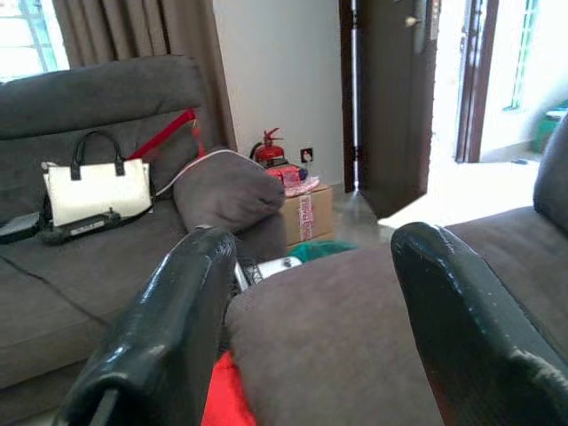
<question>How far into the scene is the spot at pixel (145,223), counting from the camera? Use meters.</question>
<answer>1.052 meters.</answer>
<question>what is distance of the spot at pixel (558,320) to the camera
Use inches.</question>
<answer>19.9 inches.</answer>
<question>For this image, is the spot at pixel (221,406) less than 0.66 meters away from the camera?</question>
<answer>Yes.</answer>
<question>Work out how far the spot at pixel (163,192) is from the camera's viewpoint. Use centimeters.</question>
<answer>127.1 centimeters.</answer>
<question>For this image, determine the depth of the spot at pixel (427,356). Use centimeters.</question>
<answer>8.4 centimeters.</answer>
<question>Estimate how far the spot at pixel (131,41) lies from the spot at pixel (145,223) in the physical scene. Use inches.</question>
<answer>35.1 inches.</answer>
